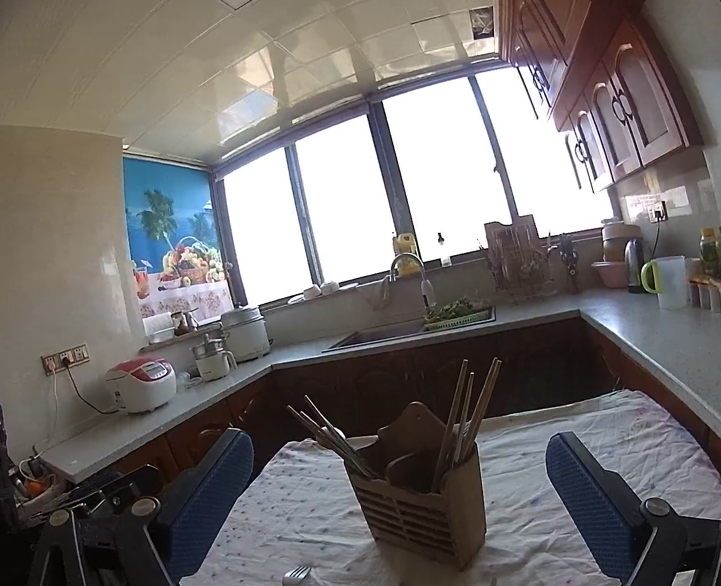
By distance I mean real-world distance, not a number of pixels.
How far are pixel (486, 185) and pixel (494, 274) from each other?
=> 0.64 m
how far away is pixel (494, 274) from the camera in this shot
=> 1.65 m
Tell me the distance between the camera and pixel (203, 322).
=> 2.21 m
What's the camera's distance to pixel (152, 427)?
=> 1.02 m
